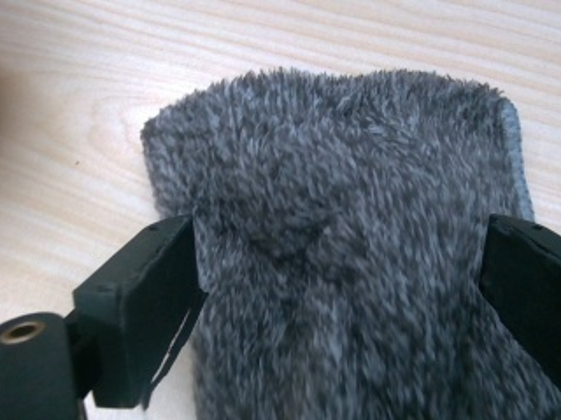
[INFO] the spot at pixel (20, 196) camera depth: 15.2 cm.
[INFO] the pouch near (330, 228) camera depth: 10.5 cm.
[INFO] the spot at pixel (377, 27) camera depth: 17.7 cm.
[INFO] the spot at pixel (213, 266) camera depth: 12.3 cm.
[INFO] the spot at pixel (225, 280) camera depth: 12.0 cm.
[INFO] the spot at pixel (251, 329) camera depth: 11.4 cm.
